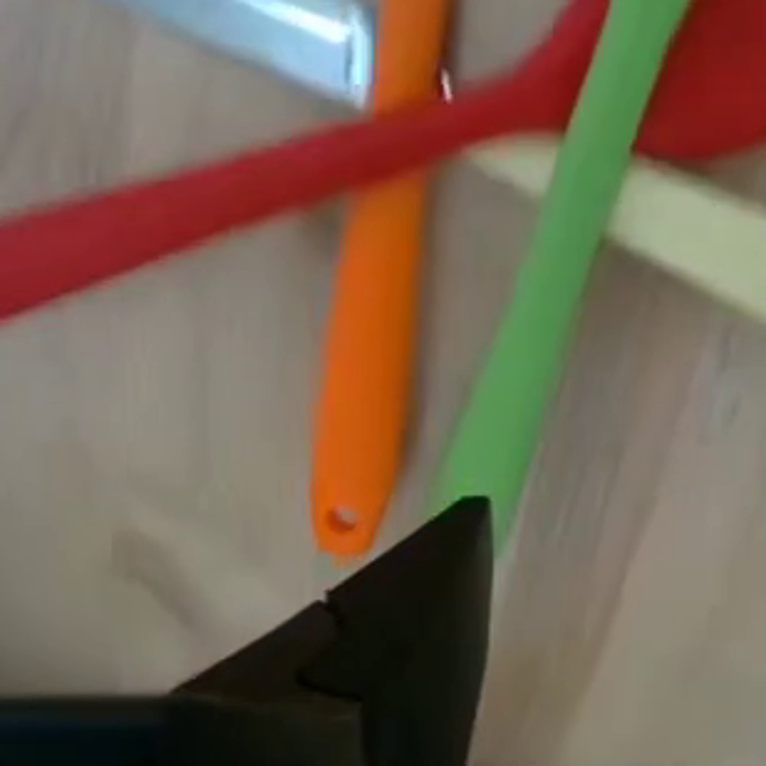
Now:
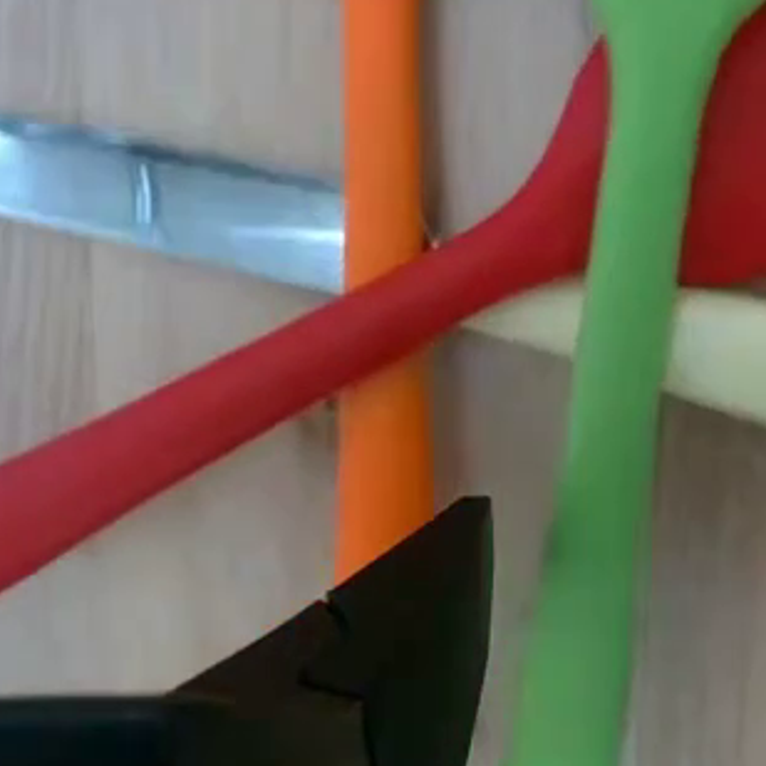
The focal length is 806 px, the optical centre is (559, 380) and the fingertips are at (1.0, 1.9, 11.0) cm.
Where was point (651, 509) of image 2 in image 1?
[576, 326]
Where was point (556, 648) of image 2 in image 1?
[485, 410]
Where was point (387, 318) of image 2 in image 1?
[396, 144]
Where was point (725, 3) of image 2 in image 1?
out of view
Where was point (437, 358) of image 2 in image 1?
[433, 175]
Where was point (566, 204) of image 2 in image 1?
[556, 82]
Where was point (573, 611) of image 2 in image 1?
[505, 388]
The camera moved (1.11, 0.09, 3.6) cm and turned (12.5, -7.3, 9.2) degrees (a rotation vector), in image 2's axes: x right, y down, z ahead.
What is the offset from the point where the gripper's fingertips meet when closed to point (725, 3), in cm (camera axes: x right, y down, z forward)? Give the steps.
Same point in image 1: out of view, so can't triangulate
Depth ~ 9.6 cm
Right of the camera = (x - centre x) * depth / focal length = (725 - 559) * 9.6 / 806 = 2.0 cm
Down from the camera = (y - centre y) * depth / focal length = (3 - 380) * 9.6 / 806 = -4.5 cm
Offset = (right, down, depth) - fingertips = (2.0, -4.5, 9.6) - (1.0, 1.9, 11.0) = (1.0, -6.4, -1.4) cm
Is that point where the fingertips would close? no
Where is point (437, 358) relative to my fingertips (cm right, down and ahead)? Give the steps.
Same point in image 1: (433, 175)
Lens distortion: small
Corrected for the turn = (433, 175) rotated by (-12.5, 7.3, -9.2) degrees = (523, 370)
Shift in x = 523 - 437 = 86 px
Pixels from centre = 523 - 559 = -36 px
Depth = (focal length * move right - pixels from centre * move ahead) / shift = (806 * 1.11 - (-36) * 3.6) / 86 = (894.66 - (-129.6)) / 86 = 1024.26 / 86 = 11.9 cm
Right of the camera = (x - centre x) * depth / focal length = (437 - 559) * 11.9 / 806 = -1.8 cm
Down from the camera = (y - centre y) * depth / focal length = (358 - 380) * 11.9 / 806 = -0.3 cm
Offset = (right, down, depth) - fingertips = (-1.8, -0.3, 11.9) - (1.0, 1.9, 11.0) = (-2.8, -2.2, 0.9) cm
Is that point where the fingertips would close? no
